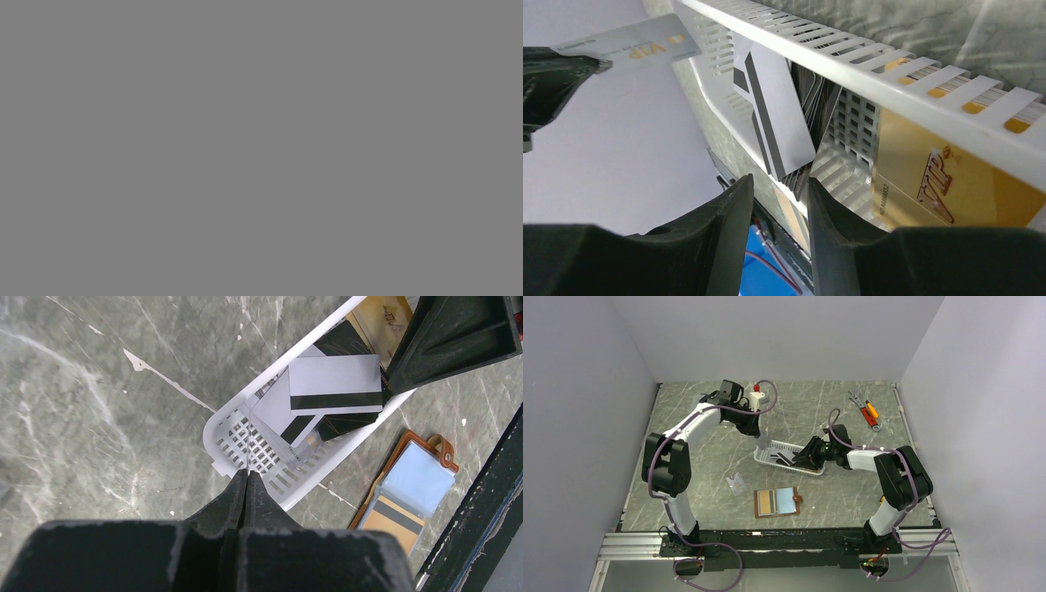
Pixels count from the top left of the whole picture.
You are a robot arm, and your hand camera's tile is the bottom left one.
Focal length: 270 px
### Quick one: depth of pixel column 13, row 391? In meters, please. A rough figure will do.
Close to 0.20 meters.

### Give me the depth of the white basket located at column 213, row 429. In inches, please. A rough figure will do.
I'd say 8 inches.

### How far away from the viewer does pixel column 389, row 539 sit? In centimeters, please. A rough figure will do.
Depth: 3 centimeters.

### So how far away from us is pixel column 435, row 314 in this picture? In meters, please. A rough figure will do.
I'd say 0.19 meters.

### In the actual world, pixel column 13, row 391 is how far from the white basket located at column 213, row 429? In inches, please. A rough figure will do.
About 6 inches, straight-line.

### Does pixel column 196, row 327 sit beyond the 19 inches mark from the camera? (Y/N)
N

